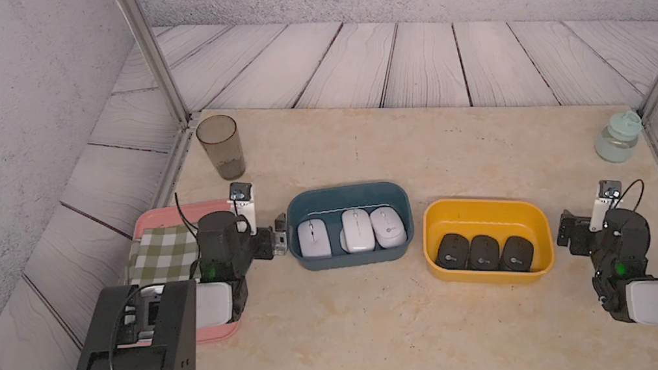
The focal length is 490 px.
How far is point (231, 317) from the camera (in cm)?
68.3
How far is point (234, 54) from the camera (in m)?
1.151
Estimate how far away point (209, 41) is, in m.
1.121
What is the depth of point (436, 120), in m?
1.241
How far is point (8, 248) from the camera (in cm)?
70.1
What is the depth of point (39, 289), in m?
0.764
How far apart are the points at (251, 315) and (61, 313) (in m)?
0.307
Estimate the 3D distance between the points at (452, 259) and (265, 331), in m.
0.369
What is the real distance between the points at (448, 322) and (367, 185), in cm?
33.8
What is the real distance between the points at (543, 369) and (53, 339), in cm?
81.3
